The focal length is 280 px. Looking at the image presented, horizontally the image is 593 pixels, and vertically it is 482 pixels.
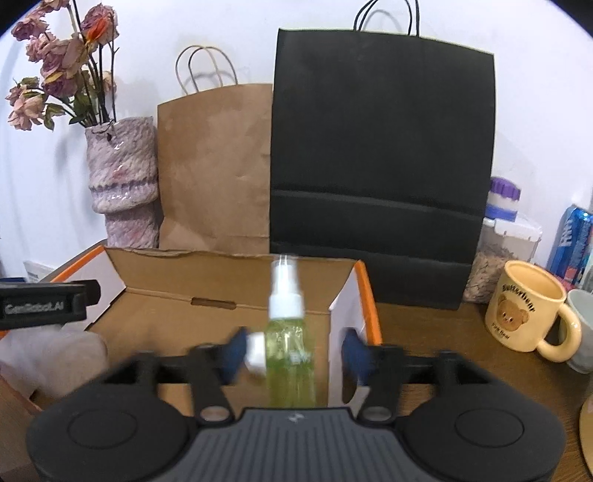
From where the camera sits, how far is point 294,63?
0.236 m

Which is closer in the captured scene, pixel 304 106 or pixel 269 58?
pixel 304 106

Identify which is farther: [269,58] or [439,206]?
[269,58]

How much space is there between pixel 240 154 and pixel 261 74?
0.458 ft

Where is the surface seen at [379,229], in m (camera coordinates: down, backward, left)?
(-0.042, -0.294, -0.090)

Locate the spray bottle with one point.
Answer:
(288,345)

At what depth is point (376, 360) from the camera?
0.280 ft

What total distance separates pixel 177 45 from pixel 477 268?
0.576m

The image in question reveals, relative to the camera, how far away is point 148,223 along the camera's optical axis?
0.412m

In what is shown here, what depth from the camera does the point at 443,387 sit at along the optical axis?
2.54 inches

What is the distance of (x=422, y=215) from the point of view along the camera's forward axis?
275 millimetres

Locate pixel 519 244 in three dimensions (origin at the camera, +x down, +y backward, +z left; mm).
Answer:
(-29, -261, -277)

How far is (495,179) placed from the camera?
10.10 inches

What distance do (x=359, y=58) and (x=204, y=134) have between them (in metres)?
0.228

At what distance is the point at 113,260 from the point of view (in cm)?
30.3

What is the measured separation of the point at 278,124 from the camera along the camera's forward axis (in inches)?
10.59

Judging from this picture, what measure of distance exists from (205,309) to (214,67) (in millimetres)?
366

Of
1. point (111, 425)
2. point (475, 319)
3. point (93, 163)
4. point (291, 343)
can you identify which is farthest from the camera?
point (93, 163)
